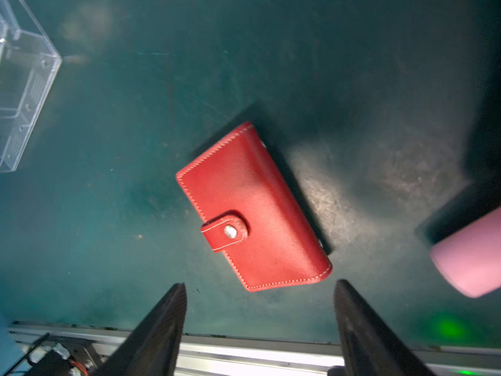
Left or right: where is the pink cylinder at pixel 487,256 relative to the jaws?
Right, as far as I can tell.

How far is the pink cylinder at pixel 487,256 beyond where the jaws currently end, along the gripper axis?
Roughly 0.4 inches ahead of the tips.

